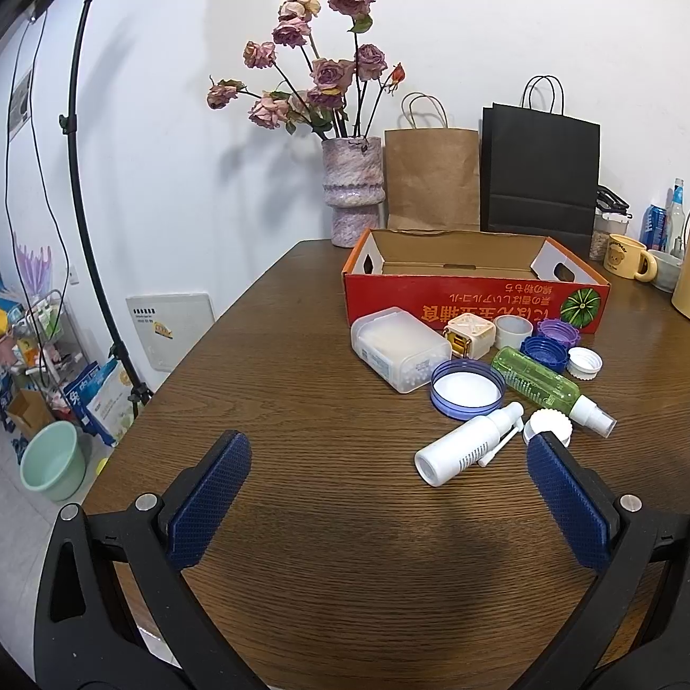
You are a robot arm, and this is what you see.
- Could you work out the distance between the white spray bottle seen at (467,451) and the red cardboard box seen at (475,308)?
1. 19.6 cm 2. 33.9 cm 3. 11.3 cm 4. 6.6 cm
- 1
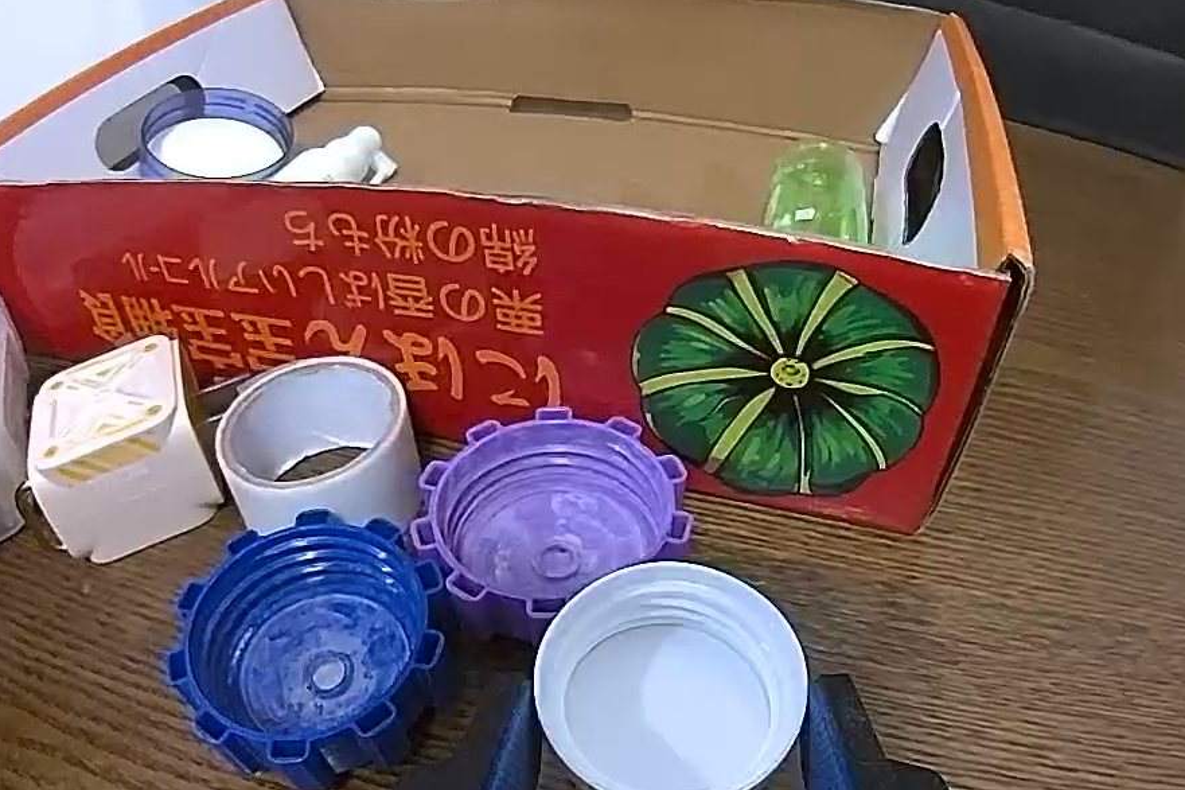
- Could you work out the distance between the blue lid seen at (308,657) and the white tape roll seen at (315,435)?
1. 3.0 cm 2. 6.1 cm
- 2
